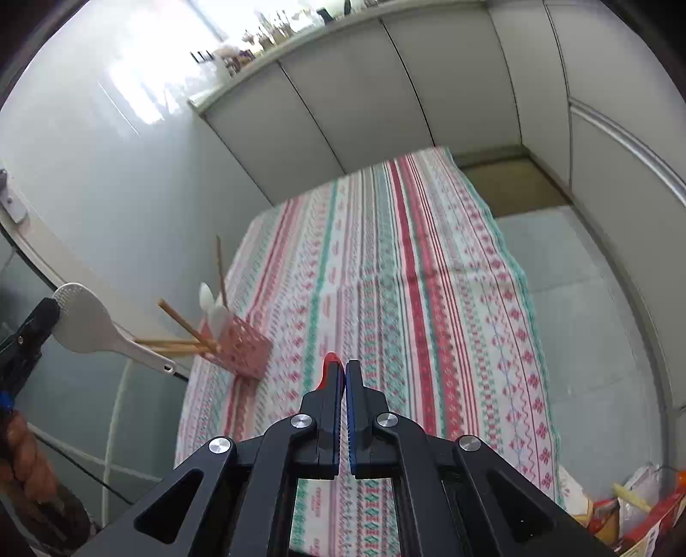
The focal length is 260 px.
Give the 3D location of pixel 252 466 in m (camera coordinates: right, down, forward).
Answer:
(-0.027, 0.048, 0.063)

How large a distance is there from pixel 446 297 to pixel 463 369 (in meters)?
0.103

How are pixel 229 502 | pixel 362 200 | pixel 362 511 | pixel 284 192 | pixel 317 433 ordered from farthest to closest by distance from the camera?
1. pixel 284 192
2. pixel 362 200
3. pixel 362 511
4. pixel 317 433
5. pixel 229 502

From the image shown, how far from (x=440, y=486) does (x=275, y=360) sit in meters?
0.385

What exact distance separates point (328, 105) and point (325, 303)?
0.843 meters

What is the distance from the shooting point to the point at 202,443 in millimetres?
367

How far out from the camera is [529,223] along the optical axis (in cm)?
69.6

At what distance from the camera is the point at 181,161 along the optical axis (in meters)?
0.720

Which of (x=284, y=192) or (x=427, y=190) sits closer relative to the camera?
(x=427, y=190)

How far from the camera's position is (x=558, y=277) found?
559 mm

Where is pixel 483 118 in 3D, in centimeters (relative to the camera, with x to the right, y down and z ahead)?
(56.0, -73.4, 76.2)

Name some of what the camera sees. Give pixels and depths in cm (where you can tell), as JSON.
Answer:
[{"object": "worktop", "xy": [429, 274], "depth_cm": 36.5}, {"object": "white rice paddle", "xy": [90, 321]}, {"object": "pink holder", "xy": [245, 347], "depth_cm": 37.5}]

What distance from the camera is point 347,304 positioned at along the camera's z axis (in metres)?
0.405

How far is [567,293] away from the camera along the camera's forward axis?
0.525 m

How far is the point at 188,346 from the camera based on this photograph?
0.311 metres

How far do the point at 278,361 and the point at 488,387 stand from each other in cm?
30.5

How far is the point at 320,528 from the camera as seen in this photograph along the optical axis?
228 millimetres

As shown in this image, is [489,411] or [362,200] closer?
[489,411]
